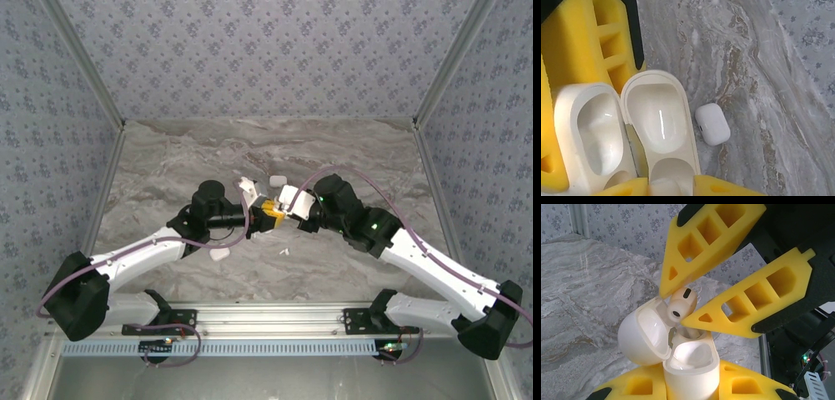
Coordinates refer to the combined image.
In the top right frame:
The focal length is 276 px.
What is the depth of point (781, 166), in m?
0.448
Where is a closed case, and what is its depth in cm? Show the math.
Location: (712, 124)
Opposite edges: (705, 105), (720, 143)
Apparent size = √((720 − 705)² + (143 − 105)²) = 41 px
Real size ≈ 5.8 cm
Depth = focal length × real size ÷ apparent size = 276 × 5.8 ÷ 41 = 39.0 cm
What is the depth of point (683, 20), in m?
0.471
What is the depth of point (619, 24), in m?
0.098
